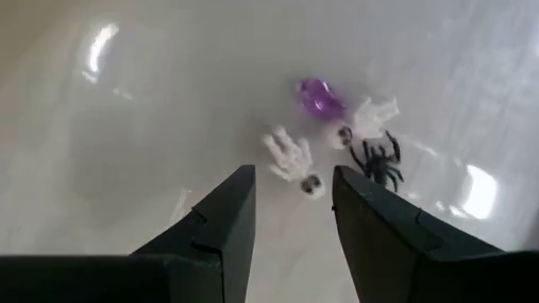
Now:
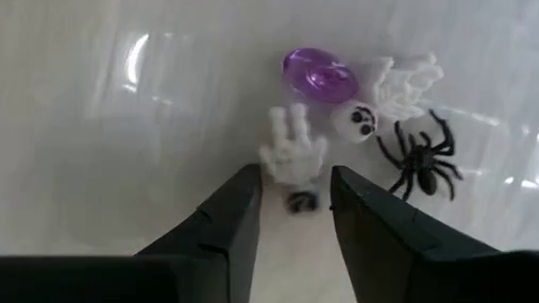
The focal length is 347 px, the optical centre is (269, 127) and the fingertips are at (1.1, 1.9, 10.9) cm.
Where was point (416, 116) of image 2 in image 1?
[377, 137]
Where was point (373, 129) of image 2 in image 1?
[350, 141]
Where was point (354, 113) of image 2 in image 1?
[340, 130]
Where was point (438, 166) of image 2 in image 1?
[388, 170]
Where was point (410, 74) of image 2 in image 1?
[379, 109]
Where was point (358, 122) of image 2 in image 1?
[342, 137]
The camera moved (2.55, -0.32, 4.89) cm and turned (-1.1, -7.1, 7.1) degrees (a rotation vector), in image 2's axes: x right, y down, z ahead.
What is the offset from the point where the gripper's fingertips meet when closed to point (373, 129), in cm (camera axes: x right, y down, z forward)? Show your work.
Same point in image 1: (350, 141)
Lens distortion: small
Corrected for the turn = (350, 141) rotated by (1.1, 7.1, -7.1) degrees = (398, 122)
Parallax in x = 398 − 373 = 25 px
Pixels from centre = 398 − 269 = 129 px
Depth = (focal length × move right − pixels from centre × move ahead) ÷ parallax = (347 × 2.55 − 129 × 4.89) ÷ 25 = (884.85 − 630.81) ÷ 25 = 254.04 ÷ 25 = 10.2 cm
Right of the camera = (x − centre x) × depth ÷ focal length = (373 − 269) × 10.2 ÷ 347 = 3.1 cm
Down from the camera = (y − centre y) × depth ÷ focal length = (129 − 127) × 10.2 ÷ 347 = 0.1 cm
From the fingertips = (right, down, depth) − fingertips = (3.1, 0.1, 10.2) − (1.1, 1.9, 10.9) = (2.0, -1.8, -0.7) cm
Between the fingers? no
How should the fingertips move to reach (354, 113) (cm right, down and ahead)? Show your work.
Same point in image 1: (340, 130)
Lens distortion: small
Corrected for the turn = (340, 130) rotated by (1.1, 7.1, -7.1) degrees = (386, 112)
Parallax in x = 386 − 354 = 32 px
Pixels from centre = 386 − 269 = 117 px
Depth = (focal length × move right − pixels from centre × move ahead) ÷ parallax = (347 × 2.55 − 117 × 4.89) ÷ 32 = (884.85 − 572.13) ÷ 32 = 312.72 ÷ 32 = 9.8 cm
Right of the camera = (x − centre x) × depth ÷ focal length = (354 − 269) × 9.8 ÷ 347 = 2.4 cm
Down from the camera = (y − centre y) × depth ÷ focal length = (113 − 127) × 9.8 ÷ 347 = -0.4 cm
From the fingertips = (right, down, depth) − fingertips = (2.4, -0.4, 9.8) − (1.1, 1.9, 10.9) = (1.3, -2.3, -1.1) cm
Between the fingers? no
